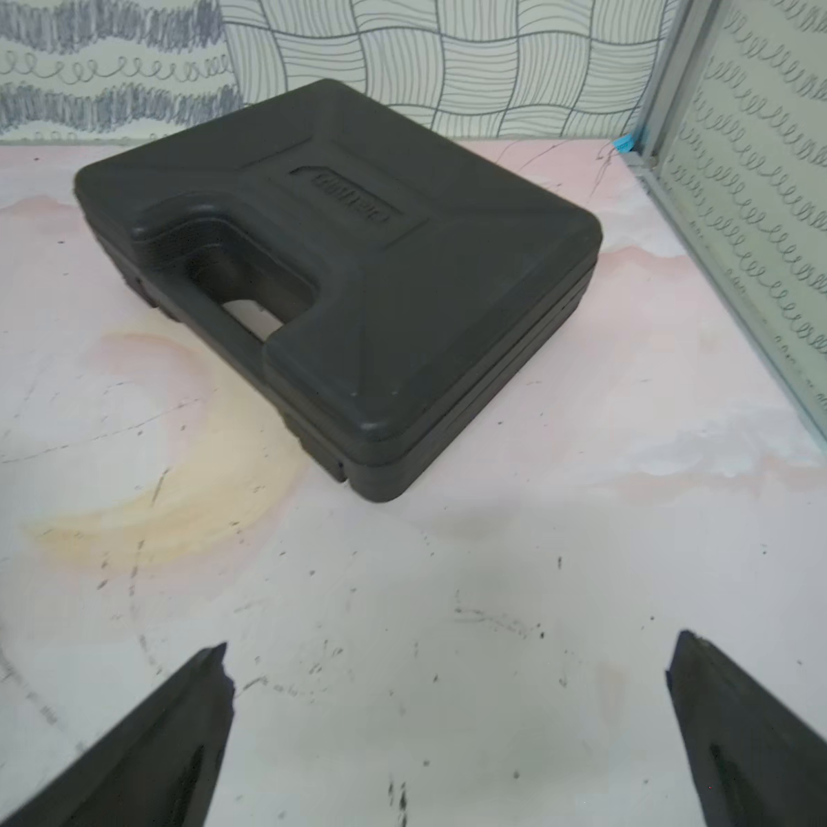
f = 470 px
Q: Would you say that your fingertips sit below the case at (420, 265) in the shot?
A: yes
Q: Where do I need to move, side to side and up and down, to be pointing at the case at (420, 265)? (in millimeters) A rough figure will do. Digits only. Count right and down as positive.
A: [-14, -46]
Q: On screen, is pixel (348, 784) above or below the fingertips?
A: below
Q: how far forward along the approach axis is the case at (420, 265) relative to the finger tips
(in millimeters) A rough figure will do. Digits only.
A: 158
